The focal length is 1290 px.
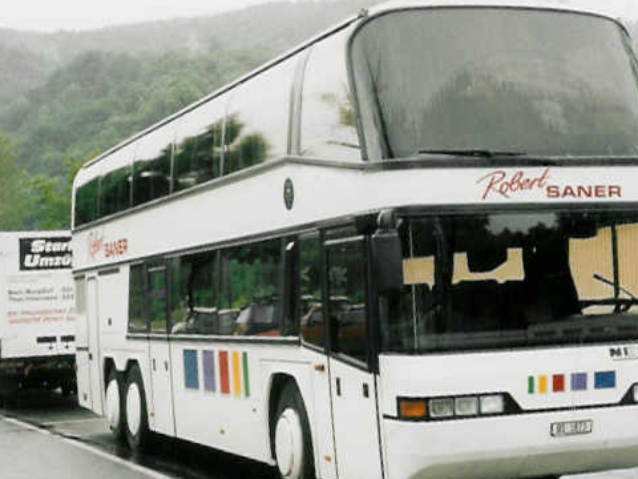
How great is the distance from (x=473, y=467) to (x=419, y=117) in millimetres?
2441

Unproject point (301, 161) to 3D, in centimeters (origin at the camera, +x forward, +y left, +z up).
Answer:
(1029, 14, 62)

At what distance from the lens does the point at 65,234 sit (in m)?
28.9

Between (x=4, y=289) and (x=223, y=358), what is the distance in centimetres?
1637

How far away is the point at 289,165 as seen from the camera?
34.8ft

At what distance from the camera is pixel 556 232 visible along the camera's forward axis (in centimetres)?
895

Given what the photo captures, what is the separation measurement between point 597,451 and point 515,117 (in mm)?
2413

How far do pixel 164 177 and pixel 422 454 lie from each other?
690 centimetres

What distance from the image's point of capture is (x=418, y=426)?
8515mm

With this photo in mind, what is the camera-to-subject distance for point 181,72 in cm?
5180

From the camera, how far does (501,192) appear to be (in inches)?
347

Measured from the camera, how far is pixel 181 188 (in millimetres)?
13883

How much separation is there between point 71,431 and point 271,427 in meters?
9.52

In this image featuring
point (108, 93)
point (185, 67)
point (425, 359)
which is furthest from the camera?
point (108, 93)

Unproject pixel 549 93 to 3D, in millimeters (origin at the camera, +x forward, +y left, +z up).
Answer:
(9245, -1667, 1052)

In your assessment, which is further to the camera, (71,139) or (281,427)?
(71,139)

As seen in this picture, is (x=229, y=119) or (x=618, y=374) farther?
(x=229, y=119)

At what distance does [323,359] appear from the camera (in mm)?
9875

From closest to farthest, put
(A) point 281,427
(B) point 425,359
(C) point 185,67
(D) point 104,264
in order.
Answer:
(B) point 425,359, (A) point 281,427, (D) point 104,264, (C) point 185,67

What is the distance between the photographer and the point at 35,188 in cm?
7678

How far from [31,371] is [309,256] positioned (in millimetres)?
18628

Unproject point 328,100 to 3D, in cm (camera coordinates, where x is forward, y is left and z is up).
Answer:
(983, -8, 106)

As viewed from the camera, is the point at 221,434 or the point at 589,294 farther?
the point at 221,434
